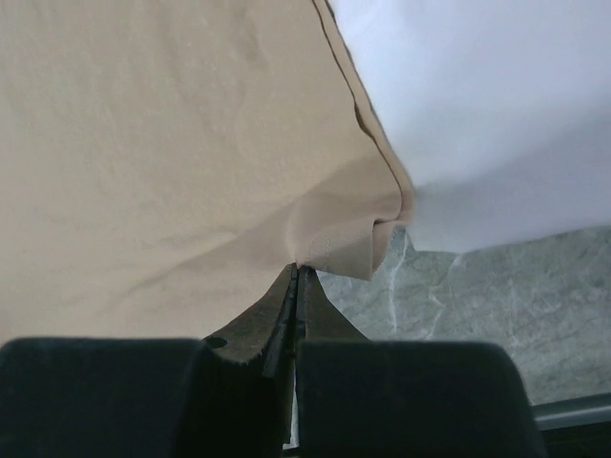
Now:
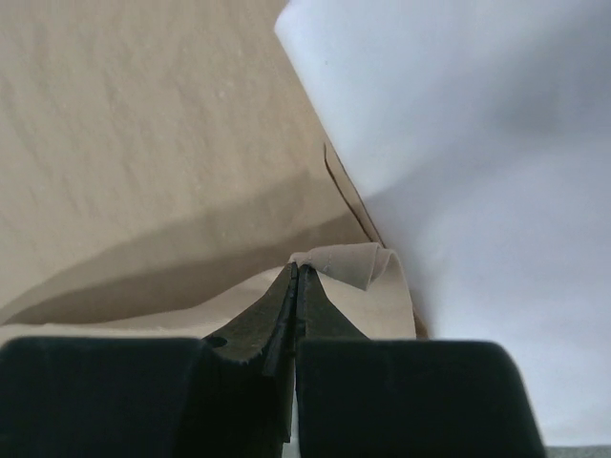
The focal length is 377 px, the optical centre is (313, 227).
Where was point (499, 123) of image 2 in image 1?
out of view
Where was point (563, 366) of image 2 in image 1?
[522, 123]
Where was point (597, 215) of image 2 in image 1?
out of view
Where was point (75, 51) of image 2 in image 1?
out of view
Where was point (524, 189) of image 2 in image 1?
out of view
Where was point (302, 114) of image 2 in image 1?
out of view
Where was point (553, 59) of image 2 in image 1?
out of view
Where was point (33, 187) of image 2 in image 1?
out of view
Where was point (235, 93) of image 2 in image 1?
out of view
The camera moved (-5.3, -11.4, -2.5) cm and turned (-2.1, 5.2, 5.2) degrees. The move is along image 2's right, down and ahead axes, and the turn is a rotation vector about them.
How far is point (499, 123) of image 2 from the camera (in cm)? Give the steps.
Same point in image 1: out of view, so can't triangulate
Depth ≈ 15.1 cm
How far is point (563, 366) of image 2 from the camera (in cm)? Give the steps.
Same point in image 1: (522, 123)
Lens distortion: small
Corrected for the turn = (522, 123) rotated by (2.1, -5.2, -5.2) degrees = (471, 96)
Disparity in y = 96 - 366 = -270 px
Pixels from centre = 96 - 227 = -131 px
Depth = (focal length · move down - pixels from centre · move ahead) / disparity = (377 · (-11.4) - (-131) · (-2.5)) / (-270) = (-4297.8 - 327.5) / (-270) = -4625.3 / (-270) = 17.1 cm
